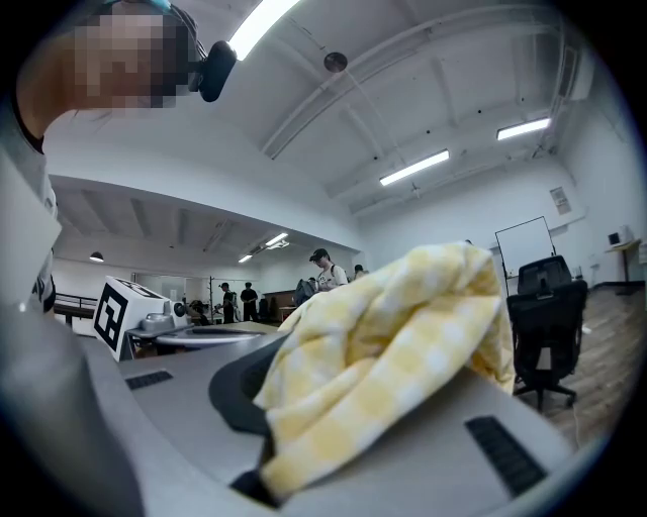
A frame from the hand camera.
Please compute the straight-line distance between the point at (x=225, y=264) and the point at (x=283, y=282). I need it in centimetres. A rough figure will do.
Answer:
The point at (x=225, y=264) and the point at (x=283, y=282) sit about 197 centimetres from each other.
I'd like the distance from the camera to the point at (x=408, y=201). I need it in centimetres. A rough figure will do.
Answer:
The depth of the point at (x=408, y=201) is 303 centimetres.
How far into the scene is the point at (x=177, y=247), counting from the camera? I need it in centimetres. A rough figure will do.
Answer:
The point at (x=177, y=247) appears at a camera distance of 415 centimetres.
